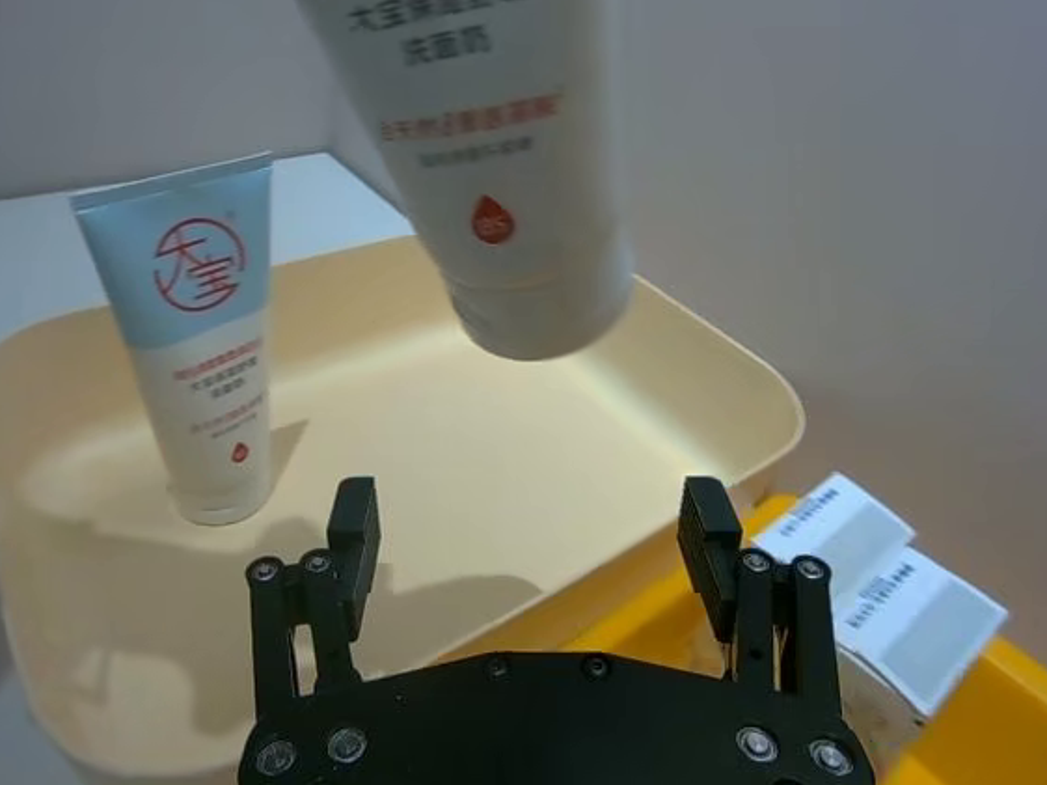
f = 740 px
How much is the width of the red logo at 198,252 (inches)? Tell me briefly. The red logo at 198,252: about 1.3 inches.
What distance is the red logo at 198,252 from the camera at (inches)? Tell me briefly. Around 11.3 inches.
